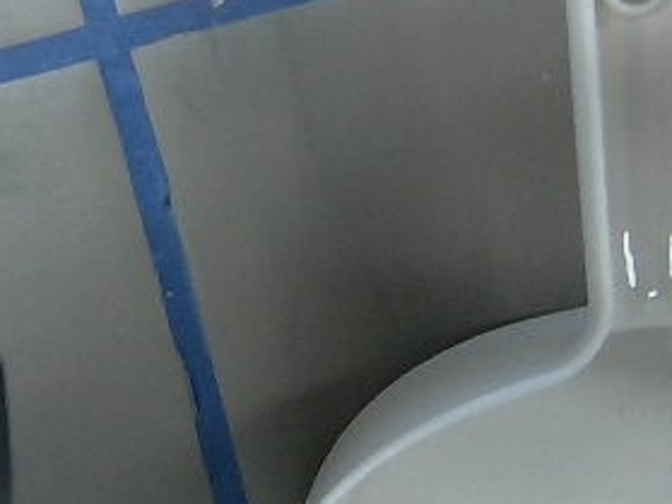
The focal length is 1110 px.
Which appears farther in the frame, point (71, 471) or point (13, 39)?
point (71, 471)

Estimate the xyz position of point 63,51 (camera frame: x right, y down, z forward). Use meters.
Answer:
(-0.077, -0.057, 0.309)

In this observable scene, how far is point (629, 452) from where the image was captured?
1.089 feet

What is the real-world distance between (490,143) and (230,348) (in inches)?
3.74

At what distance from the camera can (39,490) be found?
33.6cm

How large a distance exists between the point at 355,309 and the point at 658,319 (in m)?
0.085

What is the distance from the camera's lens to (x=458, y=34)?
0.309 m

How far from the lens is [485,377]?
320mm

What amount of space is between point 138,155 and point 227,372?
6.8 cm

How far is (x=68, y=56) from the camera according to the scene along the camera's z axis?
0.309m

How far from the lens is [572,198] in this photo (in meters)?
0.318

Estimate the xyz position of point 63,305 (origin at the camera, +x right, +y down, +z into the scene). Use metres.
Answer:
(-0.079, 0.016, 0.324)

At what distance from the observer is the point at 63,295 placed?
12.75 inches

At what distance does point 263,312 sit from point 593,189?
0.099 metres

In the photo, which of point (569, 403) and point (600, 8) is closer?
point (600, 8)

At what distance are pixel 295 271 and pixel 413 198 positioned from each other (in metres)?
0.040

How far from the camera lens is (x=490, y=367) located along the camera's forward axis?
0.321 meters

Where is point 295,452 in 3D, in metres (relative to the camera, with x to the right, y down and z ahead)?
(-0.012, 0.058, 0.333)

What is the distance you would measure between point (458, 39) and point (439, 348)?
0.289 ft

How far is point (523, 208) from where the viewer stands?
31.9 centimetres

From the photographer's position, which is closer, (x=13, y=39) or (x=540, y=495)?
(x=13, y=39)
